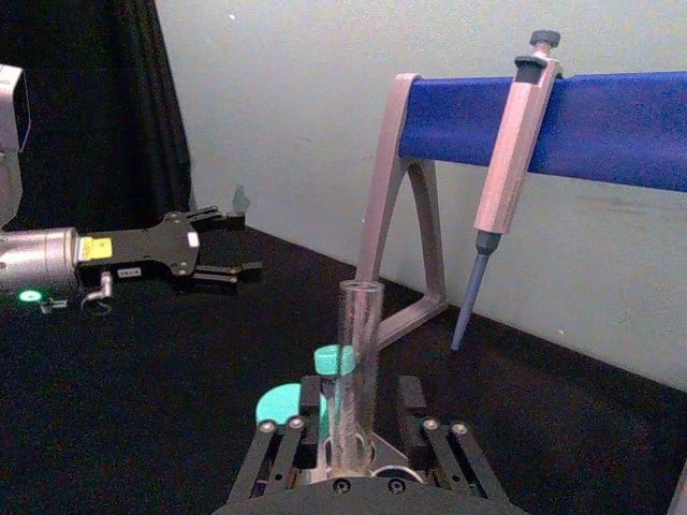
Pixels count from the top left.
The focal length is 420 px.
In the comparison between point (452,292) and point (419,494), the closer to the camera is point (419,494).
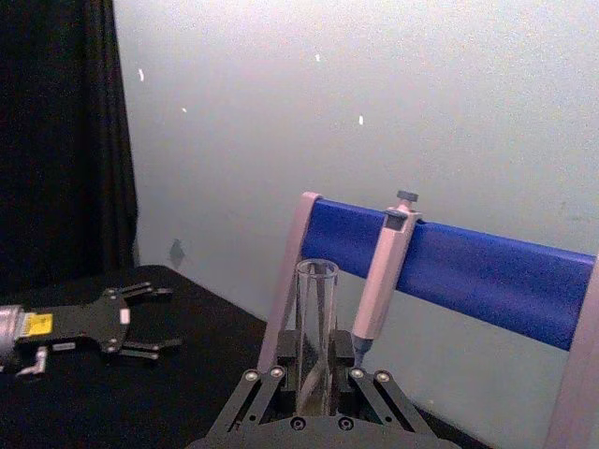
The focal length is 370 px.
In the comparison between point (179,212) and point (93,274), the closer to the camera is point (179,212).
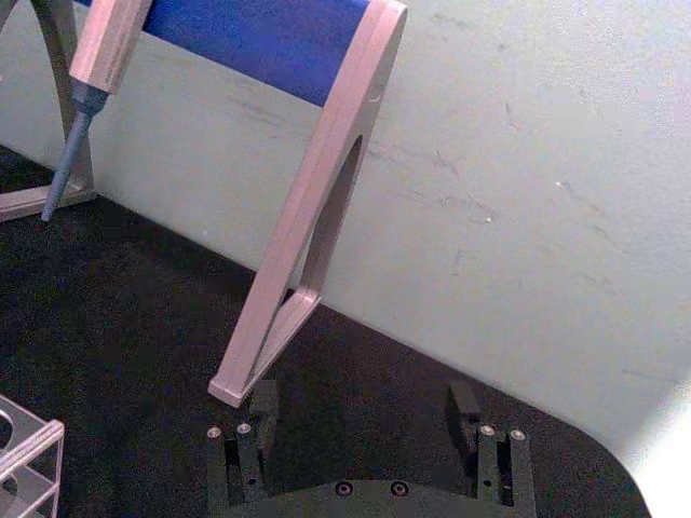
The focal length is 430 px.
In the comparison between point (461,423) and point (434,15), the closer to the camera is point (461,423).
